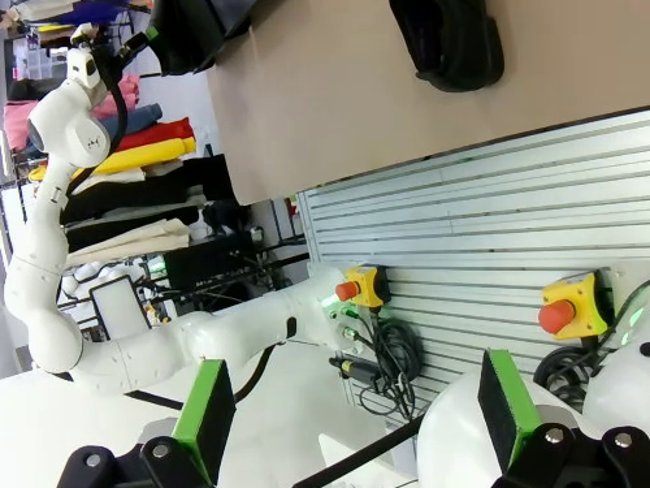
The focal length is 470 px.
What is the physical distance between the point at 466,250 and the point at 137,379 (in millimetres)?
667

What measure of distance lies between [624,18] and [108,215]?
2.098m

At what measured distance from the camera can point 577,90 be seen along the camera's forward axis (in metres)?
0.404

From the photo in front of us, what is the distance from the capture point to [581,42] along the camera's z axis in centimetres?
38.2

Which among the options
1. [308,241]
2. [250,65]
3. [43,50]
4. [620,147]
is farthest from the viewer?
[43,50]

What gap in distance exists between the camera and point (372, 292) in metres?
0.969

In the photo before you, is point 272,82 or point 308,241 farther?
point 308,241

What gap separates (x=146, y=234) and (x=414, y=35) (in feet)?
6.119

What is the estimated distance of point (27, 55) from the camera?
4.010 metres

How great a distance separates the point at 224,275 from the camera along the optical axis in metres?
3.460

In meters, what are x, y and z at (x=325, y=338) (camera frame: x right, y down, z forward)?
(0.000, 0.219, 1.078)

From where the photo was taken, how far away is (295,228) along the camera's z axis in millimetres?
2911

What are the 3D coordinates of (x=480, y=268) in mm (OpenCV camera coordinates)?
(259, 42, 761)

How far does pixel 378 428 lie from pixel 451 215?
2.204ft

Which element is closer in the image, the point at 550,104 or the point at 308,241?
the point at 550,104

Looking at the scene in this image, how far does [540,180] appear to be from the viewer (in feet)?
2.026

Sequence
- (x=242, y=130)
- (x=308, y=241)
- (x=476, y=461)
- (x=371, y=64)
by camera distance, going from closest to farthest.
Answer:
(x=476, y=461) → (x=371, y=64) → (x=242, y=130) → (x=308, y=241)

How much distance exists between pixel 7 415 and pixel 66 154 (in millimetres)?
751

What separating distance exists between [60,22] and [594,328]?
17.004ft

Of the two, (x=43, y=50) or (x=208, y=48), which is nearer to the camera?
(x=208, y=48)

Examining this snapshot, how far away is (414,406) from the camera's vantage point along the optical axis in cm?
98.1

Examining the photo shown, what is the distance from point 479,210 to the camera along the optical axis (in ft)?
2.395

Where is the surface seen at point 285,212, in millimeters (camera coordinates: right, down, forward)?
(-251, -196, 2970)
